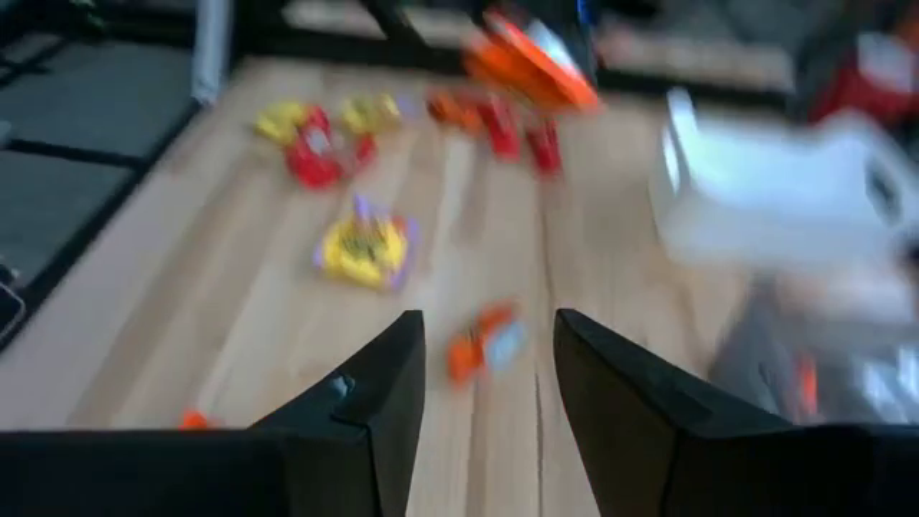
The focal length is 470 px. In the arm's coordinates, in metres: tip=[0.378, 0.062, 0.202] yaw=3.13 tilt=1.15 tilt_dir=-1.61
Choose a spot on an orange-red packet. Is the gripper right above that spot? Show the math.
Orange-red packet: pixel (481, 345)
Going straight down, the gripper lands: below the image
Offset right in the image ≈ 0.018 m
Offset up in the image ≈ 0.122 m
Image right, in the arm's axes = (cos(yaw), sin(yaw)) = (cos(3.13), sin(3.13)) = (-1.000, 0.012)
Image up, in the arm's axes = (-sin(yaw), cos(yaw)) = (-0.012, -1.000)
Move = offset right × image right + offset up × image up = 0.018 × (-1.000, 0.012) + 0.122 × (-0.012, -1.000) = (-0.019, -0.122) m
Target = tip + move = (0.378, 0.062) + (-0.019, -0.122) = (0.359, -0.060) m
Length of the move = √((-0.019)² + (-0.122)²) = 0.123 m
Lined up (within 0.02 m)? 0.123 ≥ 0.02, so no
